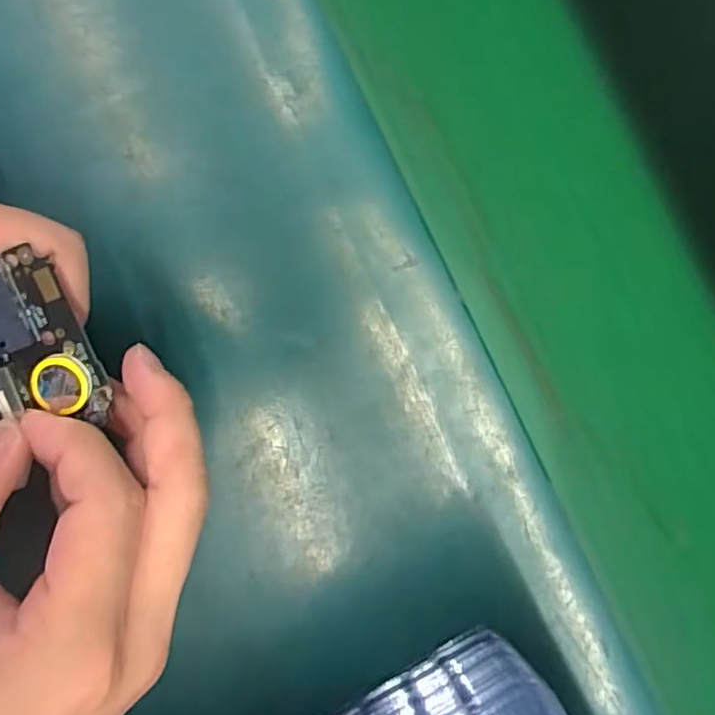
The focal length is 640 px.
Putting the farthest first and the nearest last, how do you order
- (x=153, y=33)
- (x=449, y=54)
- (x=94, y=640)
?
(x=449, y=54), (x=153, y=33), (x=94, y=640)

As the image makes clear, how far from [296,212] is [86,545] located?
182mm

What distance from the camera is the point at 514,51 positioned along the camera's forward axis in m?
0.334

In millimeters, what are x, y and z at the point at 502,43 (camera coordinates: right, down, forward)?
(80, -174, 331)

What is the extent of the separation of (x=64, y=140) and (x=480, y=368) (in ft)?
0.768

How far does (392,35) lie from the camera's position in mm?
316

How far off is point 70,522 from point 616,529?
26.4cm

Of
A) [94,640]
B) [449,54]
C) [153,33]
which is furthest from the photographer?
[449,54]

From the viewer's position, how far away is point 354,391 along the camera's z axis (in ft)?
1.062

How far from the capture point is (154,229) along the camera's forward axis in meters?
0.306

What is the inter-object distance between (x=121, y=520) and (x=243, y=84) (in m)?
0.214

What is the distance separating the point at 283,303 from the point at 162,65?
0.438ft

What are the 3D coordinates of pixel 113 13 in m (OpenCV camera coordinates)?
(-0.122, -0.172, 0.291)

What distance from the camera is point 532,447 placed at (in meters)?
0.333

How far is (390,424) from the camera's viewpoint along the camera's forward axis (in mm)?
326

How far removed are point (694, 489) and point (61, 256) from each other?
0.330m

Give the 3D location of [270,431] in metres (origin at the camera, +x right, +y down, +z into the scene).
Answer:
(-0.043, 0.034, 0.321)

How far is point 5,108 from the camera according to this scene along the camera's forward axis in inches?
11.41

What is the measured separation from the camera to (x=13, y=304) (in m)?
0.207

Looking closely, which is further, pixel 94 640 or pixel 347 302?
pixel 347 302

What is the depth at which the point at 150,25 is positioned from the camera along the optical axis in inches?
11.57
